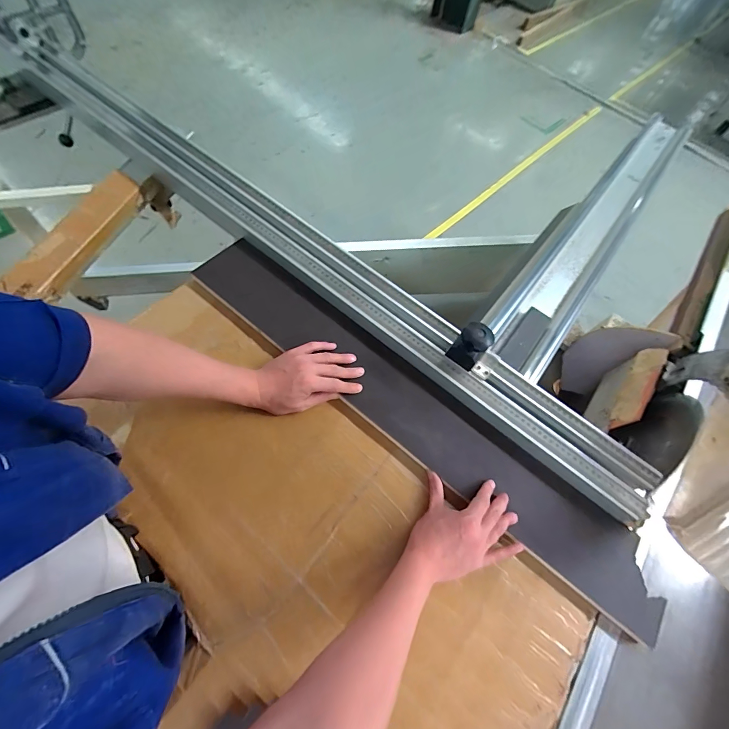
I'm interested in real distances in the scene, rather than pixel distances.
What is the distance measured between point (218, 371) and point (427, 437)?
1.055ft

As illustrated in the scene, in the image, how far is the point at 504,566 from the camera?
49.6 cm

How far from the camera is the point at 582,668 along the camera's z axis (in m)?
0.457

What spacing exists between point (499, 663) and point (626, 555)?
0.235 meters

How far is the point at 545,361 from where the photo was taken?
2.549 ft

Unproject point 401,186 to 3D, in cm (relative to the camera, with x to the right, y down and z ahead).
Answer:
(24.7, -117.7, 232.5)

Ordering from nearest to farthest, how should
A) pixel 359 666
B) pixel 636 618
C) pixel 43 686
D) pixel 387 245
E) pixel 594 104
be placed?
pixel 43 686, pixel 359 666, pixel 636 618, pixel 387 245, pixel 594 104

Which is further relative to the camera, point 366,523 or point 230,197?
point 230,197

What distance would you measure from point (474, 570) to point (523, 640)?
99 millimetres

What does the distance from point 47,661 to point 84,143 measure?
1204 millimetres

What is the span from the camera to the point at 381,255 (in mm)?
1452

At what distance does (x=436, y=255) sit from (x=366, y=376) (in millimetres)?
1043

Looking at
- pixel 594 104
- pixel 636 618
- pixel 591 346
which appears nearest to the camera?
pixel 636 618

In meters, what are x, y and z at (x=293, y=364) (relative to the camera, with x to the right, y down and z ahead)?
(-0.109, 0.000, 0.542)

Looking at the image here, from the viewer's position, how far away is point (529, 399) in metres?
0.554

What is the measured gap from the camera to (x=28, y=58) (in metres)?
0.861

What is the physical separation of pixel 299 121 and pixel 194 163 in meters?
2.030

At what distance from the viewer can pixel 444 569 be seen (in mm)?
459

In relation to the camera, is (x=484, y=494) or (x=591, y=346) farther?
(x=591, y=346)

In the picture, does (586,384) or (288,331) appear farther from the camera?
(586,384)

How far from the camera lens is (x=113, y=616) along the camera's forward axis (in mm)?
206

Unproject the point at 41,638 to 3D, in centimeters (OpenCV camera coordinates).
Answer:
(-15.8, 13.4, 17.2)

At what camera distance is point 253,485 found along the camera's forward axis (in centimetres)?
51.2
